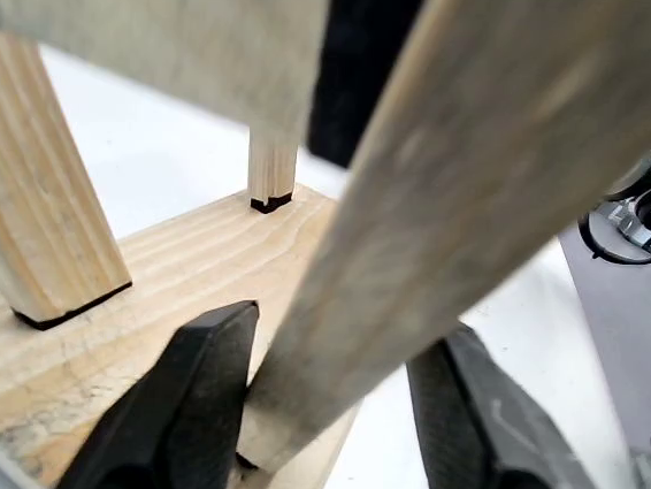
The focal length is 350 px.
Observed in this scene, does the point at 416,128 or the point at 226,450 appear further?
the point at 226,450

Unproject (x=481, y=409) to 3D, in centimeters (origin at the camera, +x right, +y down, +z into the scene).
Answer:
(2.6, 2.7, 5.5)

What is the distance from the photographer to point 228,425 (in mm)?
71

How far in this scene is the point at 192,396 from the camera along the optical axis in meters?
0.058

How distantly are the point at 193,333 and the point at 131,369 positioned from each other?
0.070 metres

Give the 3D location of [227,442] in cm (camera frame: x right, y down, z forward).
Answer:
(-2.1, 4.2, 7.0)

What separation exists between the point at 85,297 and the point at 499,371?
144 millimetres

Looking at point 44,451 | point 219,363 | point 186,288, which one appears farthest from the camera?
point 186,288

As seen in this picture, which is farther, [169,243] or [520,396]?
[169,243]

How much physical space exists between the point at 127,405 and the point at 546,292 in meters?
0.408

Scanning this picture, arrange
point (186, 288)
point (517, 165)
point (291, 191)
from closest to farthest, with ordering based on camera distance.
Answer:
1. point (517, 165)
2. point (186, 288)
3. point (291, 191)

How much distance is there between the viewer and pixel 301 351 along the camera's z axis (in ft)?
0.218

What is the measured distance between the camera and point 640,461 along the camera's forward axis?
0.218 m

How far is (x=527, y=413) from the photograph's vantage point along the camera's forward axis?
0.056 meters

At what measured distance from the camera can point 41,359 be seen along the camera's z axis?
0.380 ft

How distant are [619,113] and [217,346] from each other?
7.1cm

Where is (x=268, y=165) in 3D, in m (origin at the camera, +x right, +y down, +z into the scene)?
(-0.039, -0.054, 0.243)

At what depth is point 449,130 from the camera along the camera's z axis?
0.047 m

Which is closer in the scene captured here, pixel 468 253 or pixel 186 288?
pixel 468 253

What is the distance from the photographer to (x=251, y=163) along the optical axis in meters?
0.243

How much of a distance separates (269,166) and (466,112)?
8.22 inches

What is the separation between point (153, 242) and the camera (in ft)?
0.625
